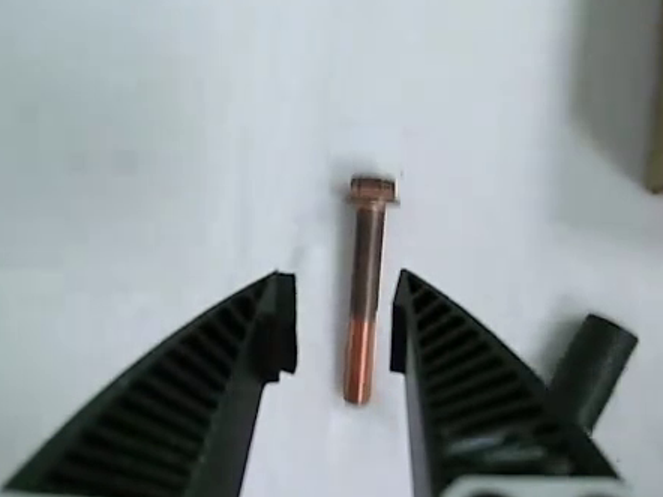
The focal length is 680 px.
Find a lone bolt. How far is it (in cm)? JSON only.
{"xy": [368, 243], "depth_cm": 22.8}
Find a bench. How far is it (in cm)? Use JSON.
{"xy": [74, 63], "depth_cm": 25.0}
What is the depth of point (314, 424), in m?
0.227
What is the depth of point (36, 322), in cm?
23.6
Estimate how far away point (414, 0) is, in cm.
25.0
